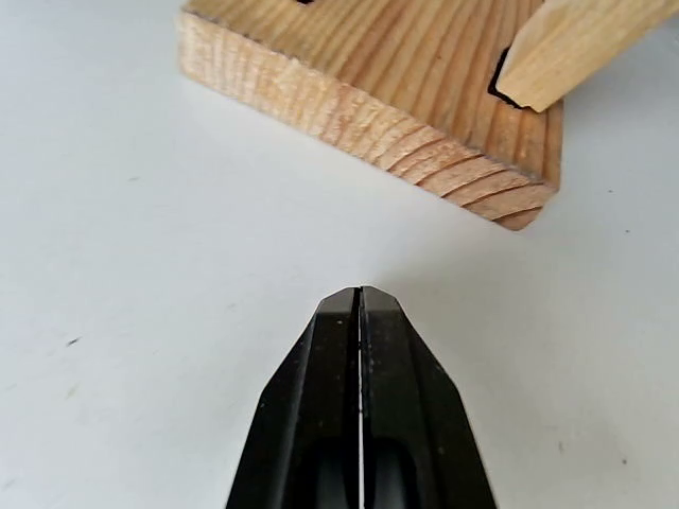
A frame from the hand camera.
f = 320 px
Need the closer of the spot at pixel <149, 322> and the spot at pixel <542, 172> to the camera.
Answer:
The spot at pixel <149, 322>
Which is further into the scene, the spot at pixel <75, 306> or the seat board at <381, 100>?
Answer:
The seat board at <381, 100>
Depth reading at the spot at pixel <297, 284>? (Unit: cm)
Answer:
10.7 centimetres
